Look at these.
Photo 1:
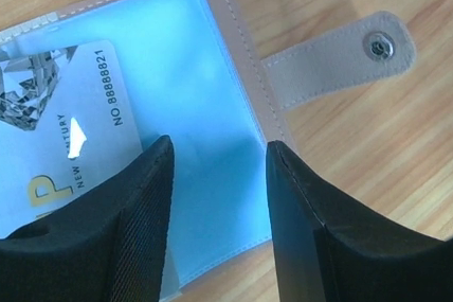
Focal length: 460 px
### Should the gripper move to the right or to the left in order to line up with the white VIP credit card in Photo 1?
Left.

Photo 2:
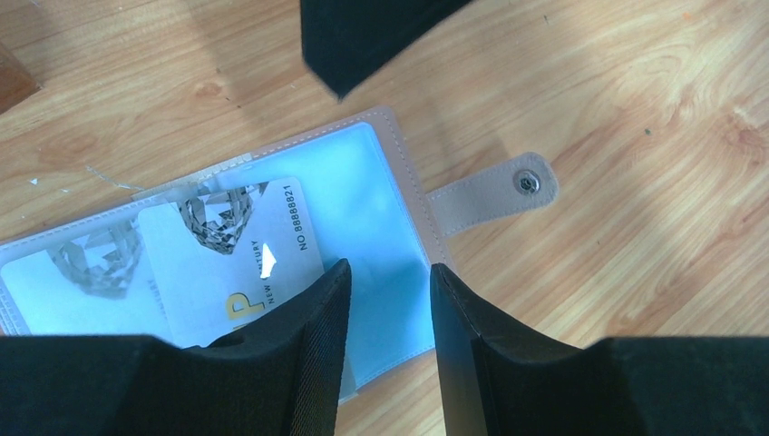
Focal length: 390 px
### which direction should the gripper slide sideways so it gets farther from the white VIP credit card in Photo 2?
Right.

